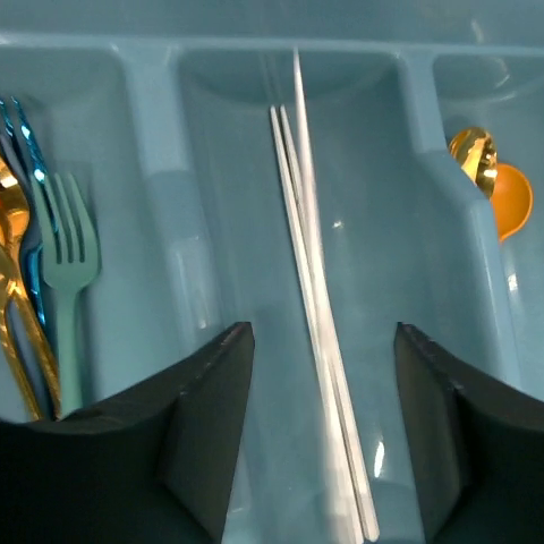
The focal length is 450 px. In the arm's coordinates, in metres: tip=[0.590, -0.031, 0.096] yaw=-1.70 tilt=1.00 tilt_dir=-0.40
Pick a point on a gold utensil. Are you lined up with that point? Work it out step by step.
Gold utensil: pixel (473, 146)
Spot straight below the gripper: (267, 326)
Error right in the image ~ 0.110 m
Error up in the image ~ 0.097 m
Image right, in the arm's axes = (cos(yaw), sin(yaw)) = (cos(-1.70), sin(-1.70)) = (-0.129, -0.992)
Image up, in the arm's axes = (-sin(yaw), cos(yaw)) = (0.992, -0.129)
Move = error right * image right + error up * image up = 0.110 * (-0.129, -0.992) + 0.097 * (0.992, -0.129) = (0.082, -0.122) m
New position = tip + move = (0.590, -0.031) + (0.082, -0.122) = (0.672, -0.153) m
Distance to move = sqrt(0.082**2 + (-0.122)**2) = 0.147 m
Lined up (within 0.02 m)? 0.147 >= 0.02, so no
